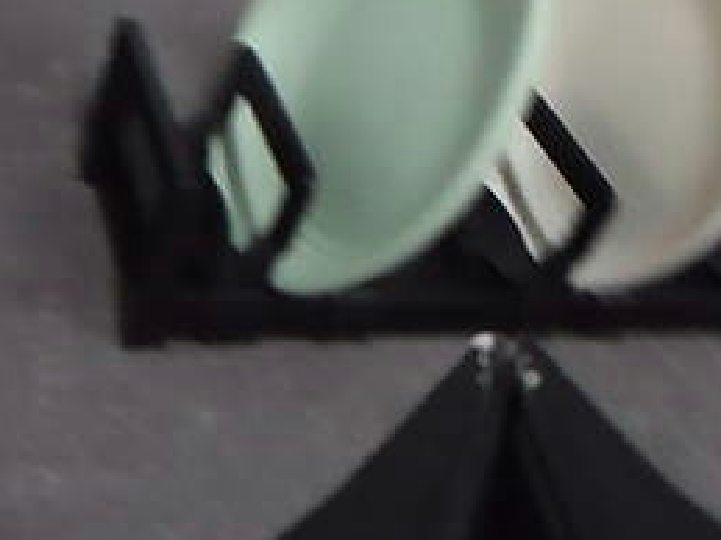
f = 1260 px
Estimate the distance from the camera to the black plate rack located at (165, 221).
18.4 in, roughly.
What distance separates the green plate located at (388, 70) from the camera?
About 21.4 in.
Estimate the camera's range to the point at (613, 335).
Its depth is about 23.7 in.
Does the point at (655, 45) appear deeper in the image than the point at (263, 499)? Return a boolean.
true
What is the depth value of the point at (201, 20)?
It's roughly 28.5 in from the lens.
Looking at this photo, what's the depth of the point at (613, 12)?
Roughly 24.1 in.
Could you figure out which of the point at (224, 185) and the point at (265, 510) is farther away?
The point at (224, 185) is further.
what is distance between the point at (265, 510) and the black plate rack located at (165, 221)
roughly 4.2 in
